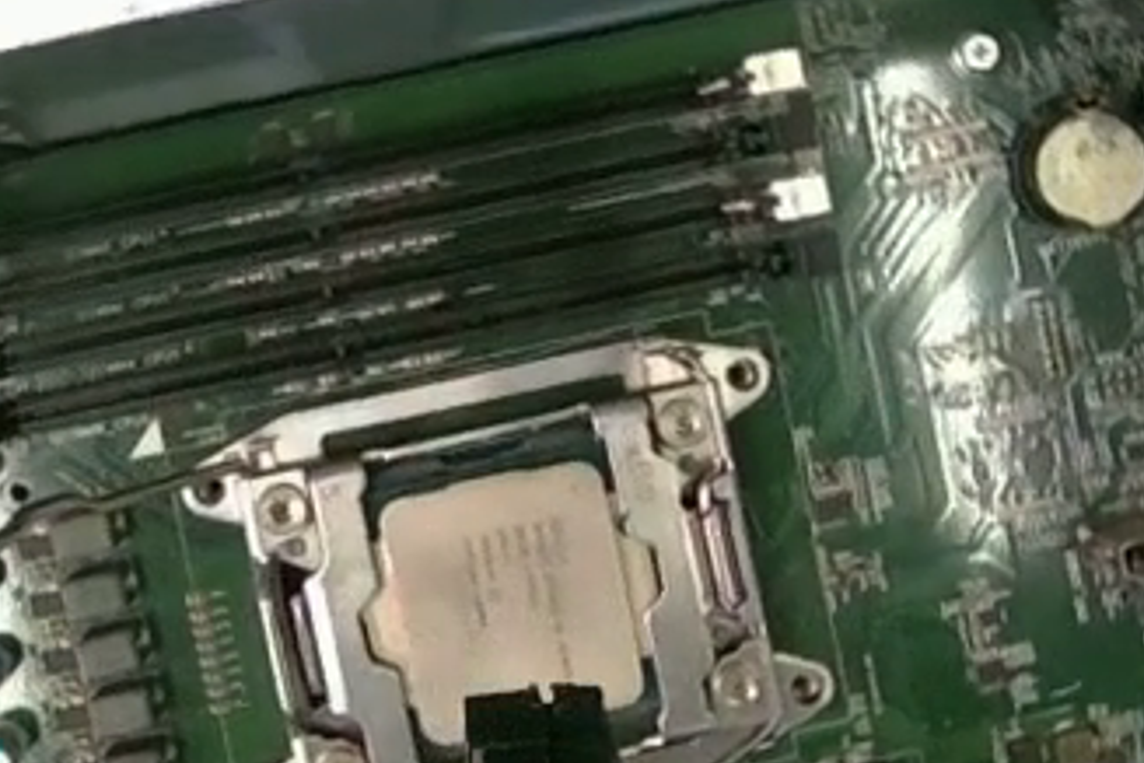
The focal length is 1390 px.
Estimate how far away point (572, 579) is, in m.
0.232
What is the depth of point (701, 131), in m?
0.238
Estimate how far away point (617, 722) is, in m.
0.234
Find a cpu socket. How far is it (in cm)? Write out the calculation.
Position in the image: (509, 530)
Edges: (271, 640), (748, 543)
Size in the image = sqrt((748 - 271)^2 + (640 - 543)^2) = 487 px
Actual size: about 8.2 cm
Distance = focal length * actual size / size in the image = 1390 * 8.2 / 487 = 23.4 cm
